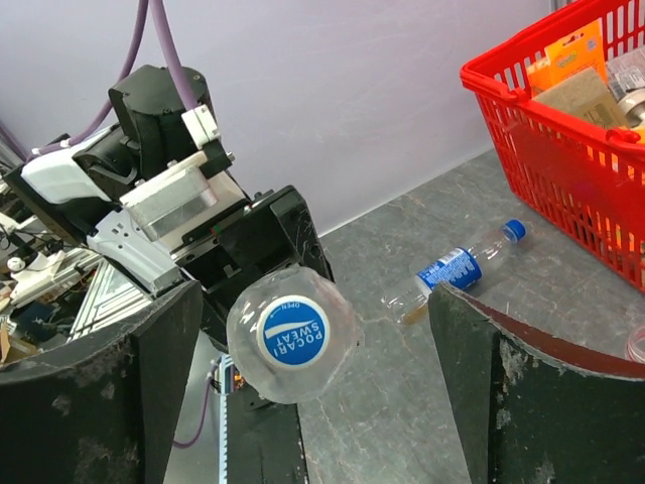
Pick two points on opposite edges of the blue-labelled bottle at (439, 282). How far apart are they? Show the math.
Physical span ~ 23.1 cm
Endpoints: (391, 313), (524, 229)
Span in pixels = sqrt((524 - 391)**2 + (313 - 229)**2) = 157 px
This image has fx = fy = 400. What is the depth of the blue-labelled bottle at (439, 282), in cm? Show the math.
Depth = focal length * physical span / span in pixels = 400 * 23.1 / 157 = 58.9 cm
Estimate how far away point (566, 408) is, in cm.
6.8
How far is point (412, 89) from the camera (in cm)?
77.6
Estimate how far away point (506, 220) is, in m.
0.648
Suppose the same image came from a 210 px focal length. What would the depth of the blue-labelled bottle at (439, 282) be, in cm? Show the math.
Depth = focal length * physical span / span in pixels = 210 * 23.1 / 157 = 30.9 cm
